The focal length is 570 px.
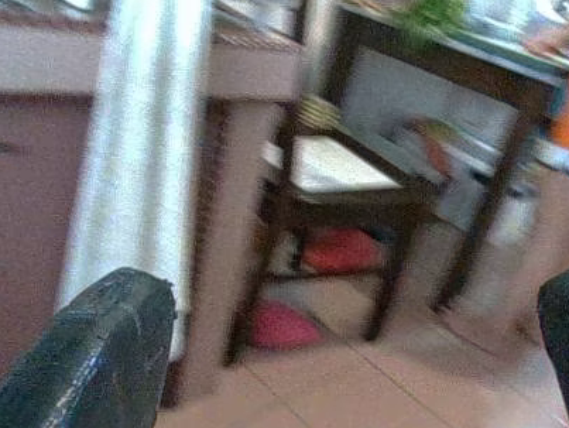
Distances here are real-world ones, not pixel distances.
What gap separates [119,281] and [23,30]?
23.54 inches

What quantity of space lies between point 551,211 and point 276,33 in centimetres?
77.0

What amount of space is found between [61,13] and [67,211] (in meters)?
0.241

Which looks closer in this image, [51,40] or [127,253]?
[51,40]

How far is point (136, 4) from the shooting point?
24.77 inches

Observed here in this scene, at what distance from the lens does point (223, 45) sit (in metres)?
0.766

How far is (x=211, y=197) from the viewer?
2.892ft

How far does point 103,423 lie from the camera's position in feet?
0.228

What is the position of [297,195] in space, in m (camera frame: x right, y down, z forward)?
(0.025, -0.033, 1.059)

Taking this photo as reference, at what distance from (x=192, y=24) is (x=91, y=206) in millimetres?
243

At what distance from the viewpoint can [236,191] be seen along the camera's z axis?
0.907m

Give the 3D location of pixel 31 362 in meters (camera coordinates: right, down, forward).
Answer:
(-0.030, 0.018, 0.068)

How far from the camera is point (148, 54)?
64.6 centimetres

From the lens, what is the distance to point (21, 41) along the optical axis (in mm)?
602

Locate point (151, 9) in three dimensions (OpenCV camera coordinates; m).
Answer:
(-0.141, -0.218, 0.632)

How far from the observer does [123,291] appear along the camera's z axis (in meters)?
0.085

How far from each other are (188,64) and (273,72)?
0.716 ft

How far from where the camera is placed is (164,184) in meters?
0.703
